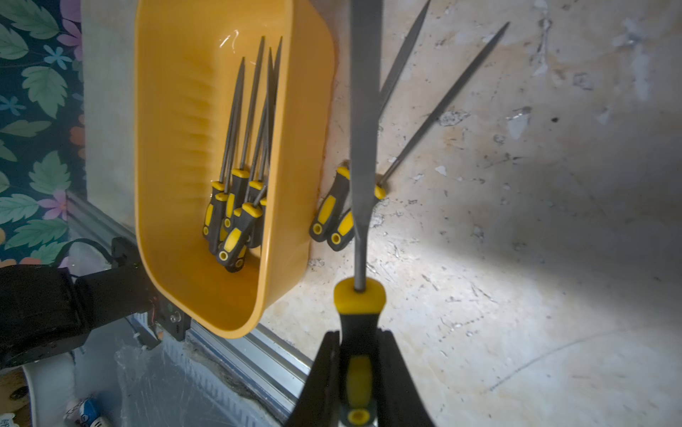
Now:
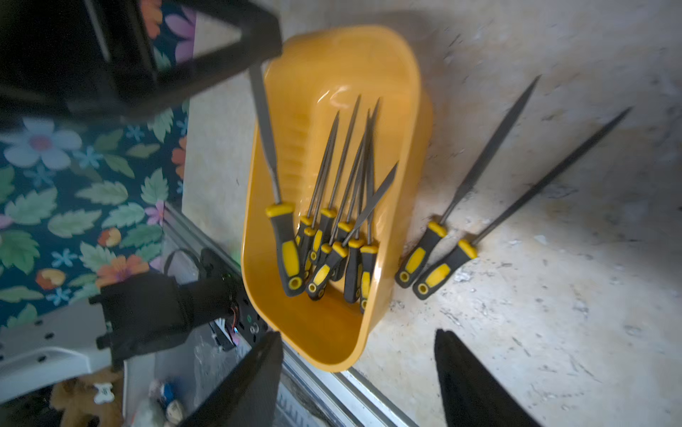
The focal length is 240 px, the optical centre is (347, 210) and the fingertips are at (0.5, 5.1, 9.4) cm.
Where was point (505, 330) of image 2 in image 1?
[415, 269]
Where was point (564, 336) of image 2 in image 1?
[465, 264]
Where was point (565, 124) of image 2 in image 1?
[456, 47]
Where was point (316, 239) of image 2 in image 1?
[229, 204]
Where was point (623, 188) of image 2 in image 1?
[506, 106]
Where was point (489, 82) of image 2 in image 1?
[387, 9]
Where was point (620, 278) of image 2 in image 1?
[507, 198]
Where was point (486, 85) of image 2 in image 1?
[385, 13]
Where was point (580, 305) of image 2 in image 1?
[477, 231]
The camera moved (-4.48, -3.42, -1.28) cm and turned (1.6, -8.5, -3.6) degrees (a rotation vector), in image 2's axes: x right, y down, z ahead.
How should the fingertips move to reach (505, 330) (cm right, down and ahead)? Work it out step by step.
Match in image 1: (415, 269)
Lens distortion: small
Corrected for the turn = (415, 269) rotated by (-1.6, 8.5, 3.6) degrees = (452, 285)
Shift in x = 452 - 505 = -53 px
Pixels from centre = 452 - 347 = 105 px
Depth = (focal length × move right - pixels from centre × move ahead) / shift = (240 × (-4.48) - 105 × (-1.28)) / (-53) = (-1075.2 - (-134.4)) / (-53) = -940.8 / (-53) = 17.8 cm
Right of the camera ≈ 11.7 cm
Down from the camera ≈ 8.4 cm
From the fingertips = (right, down, depth) - fingertips = (11.7, 8.4, 17.8) - (0.5, 5.1, 9.4) = (11.2, 3.3, 8.4) cm
Between the fingers? no
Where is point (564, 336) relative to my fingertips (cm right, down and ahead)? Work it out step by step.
Match in image 1: (465, 264)
Lens distortion: small
Corrected for the turn = (465, 264) rotated by (-1.6, 8.5, 3.6) degrees = (510, 286)
Shift in x = 510 - 564 = -54 px
Pixels from centre = 510 - 347 = 163 px
Depth = (focal length × move right - pixels from centre × move ahead) / shift = (240 × (-4.48) - 163 × (-1.28)) / (-54) = (-1075.2 - (-208.64)) / (-54) = -866.56 / (-54) = 16.0 cm
Right of the camera ≈ 14.5 cm
Down from the camera ≈ 8.0 cm
From the fingertips = (right, down, depth) - fingertips = (14.5, 8.0, 16.0) - (0.5, 5.1, 9.4) = (14.0, 2.9, 6.6) cm
Between the fingers? no
